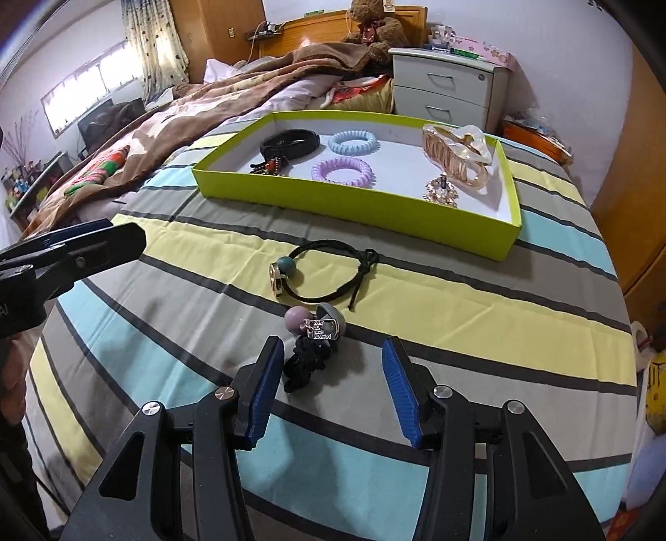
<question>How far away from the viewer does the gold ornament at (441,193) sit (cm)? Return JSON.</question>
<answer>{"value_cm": 18.4}</answer>
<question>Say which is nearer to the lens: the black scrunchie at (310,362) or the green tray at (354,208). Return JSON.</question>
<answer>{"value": "black scrunchie"}</answer>
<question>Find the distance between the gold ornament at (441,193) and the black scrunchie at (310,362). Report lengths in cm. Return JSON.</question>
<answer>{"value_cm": 16.1}</answer>
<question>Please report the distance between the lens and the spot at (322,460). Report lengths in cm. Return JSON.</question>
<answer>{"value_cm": 9.6}</answer>
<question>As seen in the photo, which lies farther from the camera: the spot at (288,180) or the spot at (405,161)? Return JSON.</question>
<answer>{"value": "spot at (405,161)"}</answer>
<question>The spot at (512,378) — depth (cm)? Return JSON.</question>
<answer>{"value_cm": 10.3}</answer>
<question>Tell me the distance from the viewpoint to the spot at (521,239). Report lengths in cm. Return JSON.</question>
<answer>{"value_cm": 15.6}</answer>
